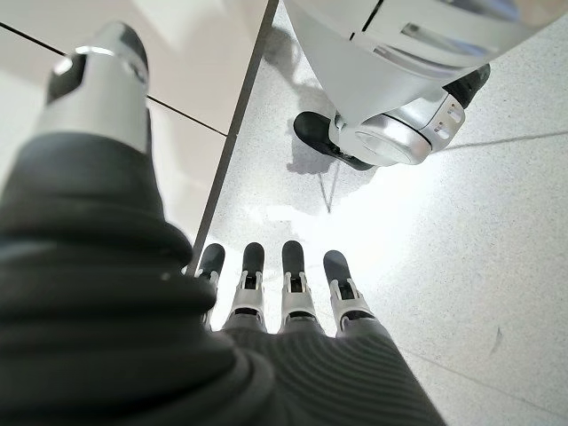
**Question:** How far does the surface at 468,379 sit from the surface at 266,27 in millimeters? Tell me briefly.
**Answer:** It's about 823 mm.

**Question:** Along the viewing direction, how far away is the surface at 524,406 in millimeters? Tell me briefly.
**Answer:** Roughly 550 mm.

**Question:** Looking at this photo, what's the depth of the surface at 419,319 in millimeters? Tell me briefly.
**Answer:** The camera is 570 mm from the surface at 419,319.

